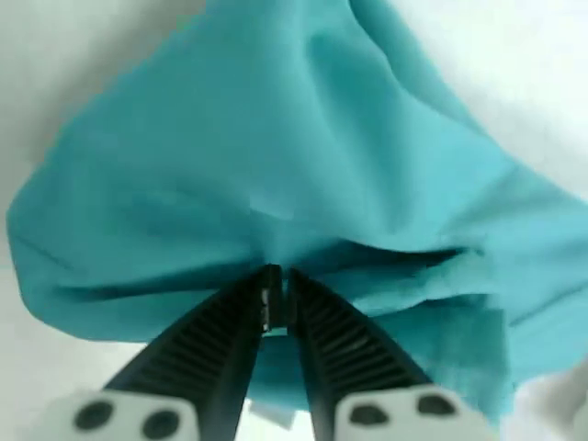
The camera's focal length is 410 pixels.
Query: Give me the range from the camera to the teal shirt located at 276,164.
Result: 127 millimeters
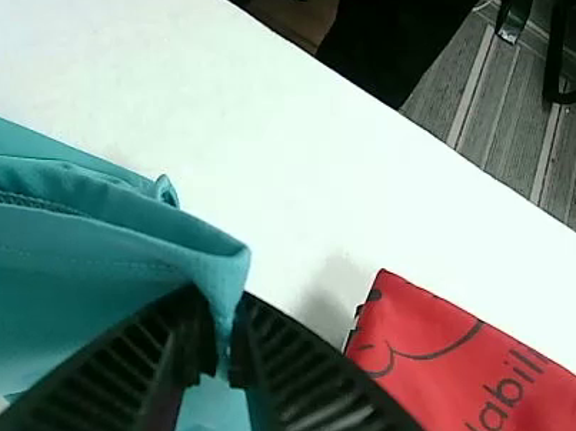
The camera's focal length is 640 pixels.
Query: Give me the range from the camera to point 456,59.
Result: 1547 millimeters
